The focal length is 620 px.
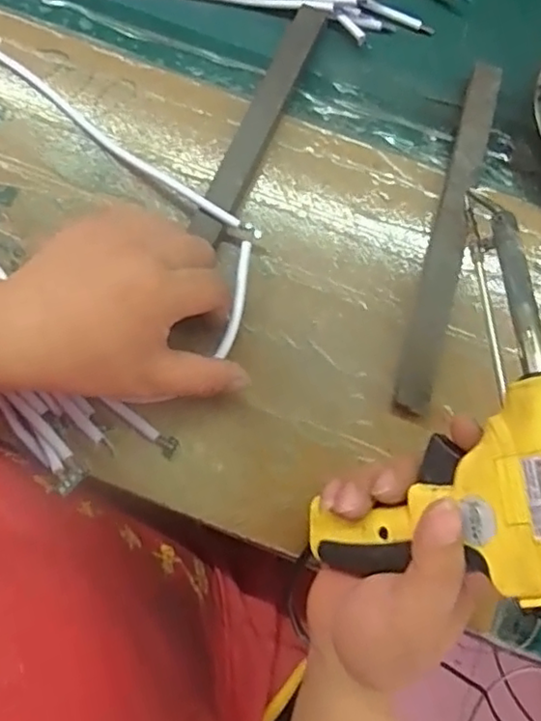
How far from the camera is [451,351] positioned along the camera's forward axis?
0.38m

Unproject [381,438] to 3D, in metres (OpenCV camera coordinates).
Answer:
(0.067, 0.045, 0.379)

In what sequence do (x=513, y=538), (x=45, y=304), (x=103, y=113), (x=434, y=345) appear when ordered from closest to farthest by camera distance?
1. (x=513, y=538)
2. (x=45, y=304)
3. (x=434, y=345)
4. (x=103, y=113)

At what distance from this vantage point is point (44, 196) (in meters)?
0.41

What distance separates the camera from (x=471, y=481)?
287 mm

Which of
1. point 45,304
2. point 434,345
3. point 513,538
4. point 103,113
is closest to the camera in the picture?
point 513,538

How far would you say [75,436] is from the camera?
0.39 m

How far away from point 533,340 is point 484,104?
193mm

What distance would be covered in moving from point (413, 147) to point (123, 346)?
0.779 ft

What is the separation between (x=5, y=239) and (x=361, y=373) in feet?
0.79

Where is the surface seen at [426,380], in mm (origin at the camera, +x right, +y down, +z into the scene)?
(95, 11, 376)

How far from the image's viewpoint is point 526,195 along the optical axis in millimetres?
400

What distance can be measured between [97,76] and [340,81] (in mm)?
170

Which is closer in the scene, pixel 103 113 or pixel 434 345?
pixel 434 345

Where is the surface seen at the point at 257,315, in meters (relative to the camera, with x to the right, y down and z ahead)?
(-0.008, -0.030, 0.395)

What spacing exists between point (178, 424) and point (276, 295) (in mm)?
98

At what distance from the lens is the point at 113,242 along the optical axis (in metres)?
0.32

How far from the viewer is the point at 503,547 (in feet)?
0.90

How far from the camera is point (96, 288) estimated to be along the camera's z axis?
30.9 centimetres

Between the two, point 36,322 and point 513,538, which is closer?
point 513,538

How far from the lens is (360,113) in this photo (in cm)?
41.2

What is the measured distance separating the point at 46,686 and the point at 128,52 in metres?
0.38
